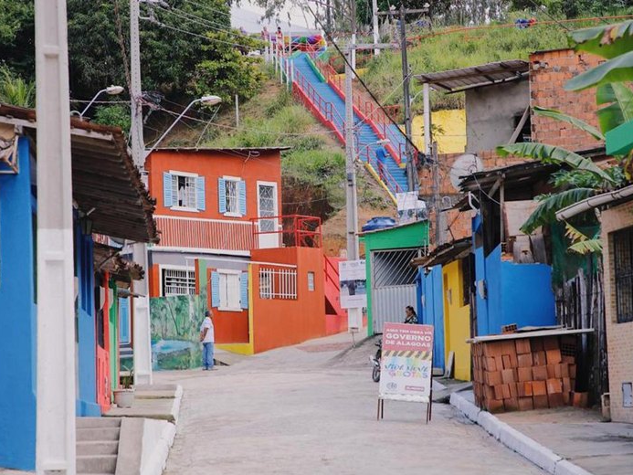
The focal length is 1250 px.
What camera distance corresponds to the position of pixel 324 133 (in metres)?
66.0

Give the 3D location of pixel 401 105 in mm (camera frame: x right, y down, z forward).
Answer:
(4552, -7074, 66971)

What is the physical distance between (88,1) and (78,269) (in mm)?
49039

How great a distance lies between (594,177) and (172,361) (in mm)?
19885

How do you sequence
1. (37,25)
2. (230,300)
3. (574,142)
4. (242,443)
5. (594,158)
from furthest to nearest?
(230,300) → (574,142) → (594,158) → (242,443) → (37,25)

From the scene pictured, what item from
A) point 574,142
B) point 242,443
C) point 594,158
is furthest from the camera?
point 574,142

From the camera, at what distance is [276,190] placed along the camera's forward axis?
5027 cm

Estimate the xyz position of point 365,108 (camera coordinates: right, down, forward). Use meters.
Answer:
(2.69, -7.04, 68.02)

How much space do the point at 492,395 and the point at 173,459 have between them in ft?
19.2

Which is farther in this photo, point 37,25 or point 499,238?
point 499,238

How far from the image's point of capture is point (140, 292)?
95.6 feet

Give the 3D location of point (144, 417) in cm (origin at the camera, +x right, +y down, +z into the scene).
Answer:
(-258, 271, 1873)

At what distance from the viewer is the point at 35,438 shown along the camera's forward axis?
12918 mm

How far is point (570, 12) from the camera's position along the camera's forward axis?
7073 cm

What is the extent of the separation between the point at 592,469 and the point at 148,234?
35.0 feet

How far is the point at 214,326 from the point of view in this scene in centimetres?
4226

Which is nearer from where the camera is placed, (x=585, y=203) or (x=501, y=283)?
(x=585, y=203)

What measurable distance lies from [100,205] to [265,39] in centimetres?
5879

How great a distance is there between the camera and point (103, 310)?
23363mm

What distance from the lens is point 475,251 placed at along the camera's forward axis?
26.9 metres

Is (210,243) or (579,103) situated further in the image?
(210,243)

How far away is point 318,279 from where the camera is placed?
151 ft

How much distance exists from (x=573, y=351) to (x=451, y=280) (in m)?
10.9
